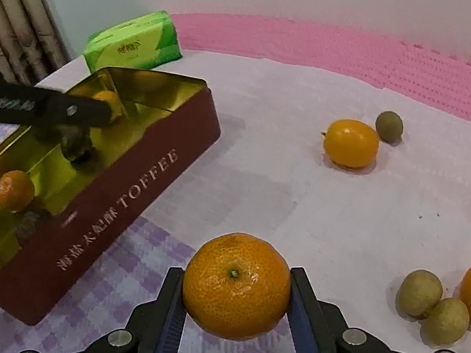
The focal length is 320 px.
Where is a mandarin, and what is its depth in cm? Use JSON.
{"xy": [236, 285], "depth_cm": 9.9}
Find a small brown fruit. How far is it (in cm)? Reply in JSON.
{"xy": [389, 126], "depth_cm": 22.8}
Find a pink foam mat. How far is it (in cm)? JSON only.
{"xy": [446, 71], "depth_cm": 30.6}
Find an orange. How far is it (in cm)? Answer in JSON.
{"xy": [351, 143], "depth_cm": 21.0}
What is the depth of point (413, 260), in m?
0.17
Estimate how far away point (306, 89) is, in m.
0.31
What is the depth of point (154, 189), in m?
0.23
